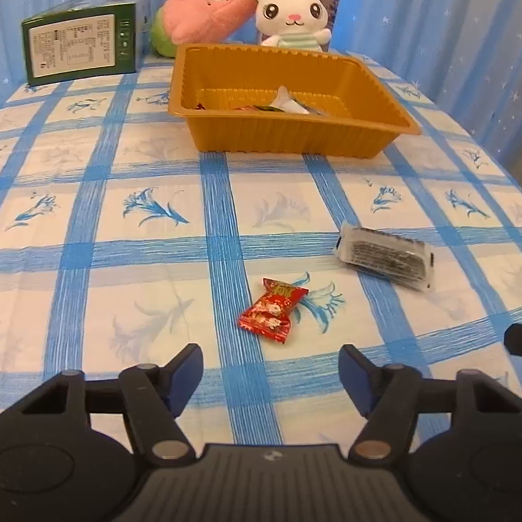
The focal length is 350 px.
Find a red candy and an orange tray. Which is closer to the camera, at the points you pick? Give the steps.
Red candy: at (273, 310), depth ≈ 22.5 cm
Orange tray: at (281, 133), depth ≈ 34.0 cm
Comparison: 22.5 < 34.0
Closer to the camera: red candy
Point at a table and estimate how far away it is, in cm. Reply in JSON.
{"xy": [49, 270], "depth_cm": 23.1}
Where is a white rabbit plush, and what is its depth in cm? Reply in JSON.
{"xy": [292, 13], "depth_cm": 45.3}
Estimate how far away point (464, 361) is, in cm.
23.6
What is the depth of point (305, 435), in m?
0.19
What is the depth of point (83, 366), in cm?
19.2
